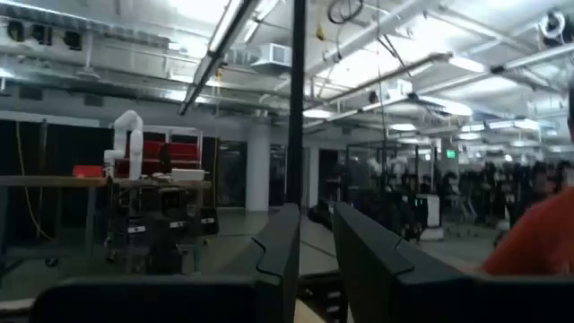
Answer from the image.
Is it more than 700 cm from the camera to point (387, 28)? No
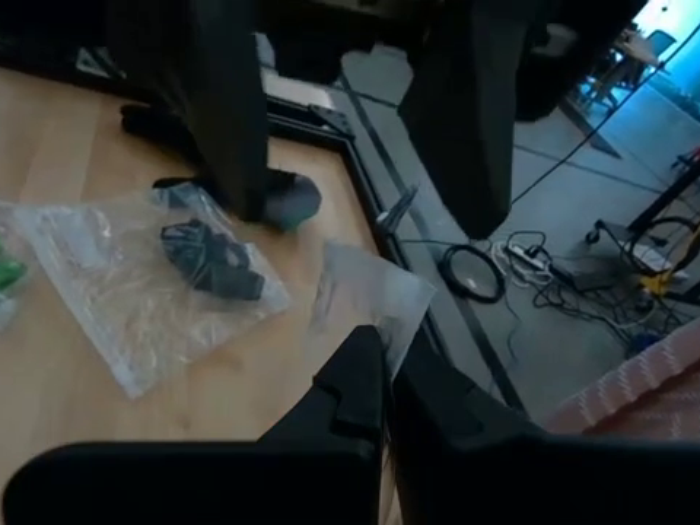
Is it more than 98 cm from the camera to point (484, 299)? Yes
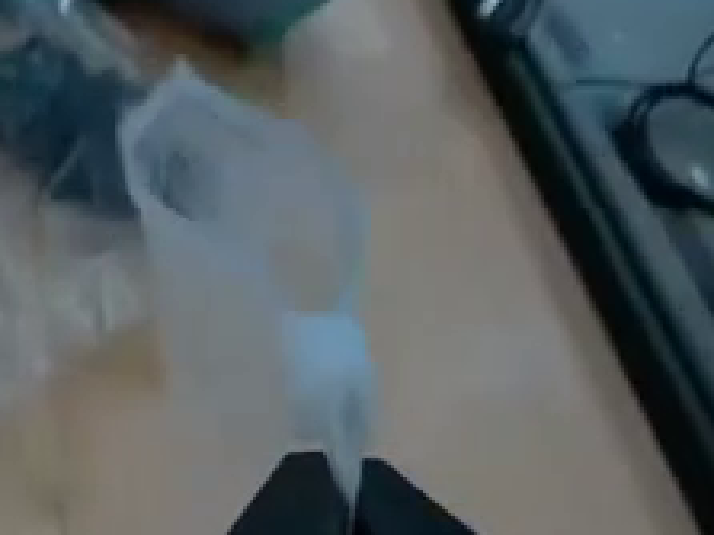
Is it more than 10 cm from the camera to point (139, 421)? Yes
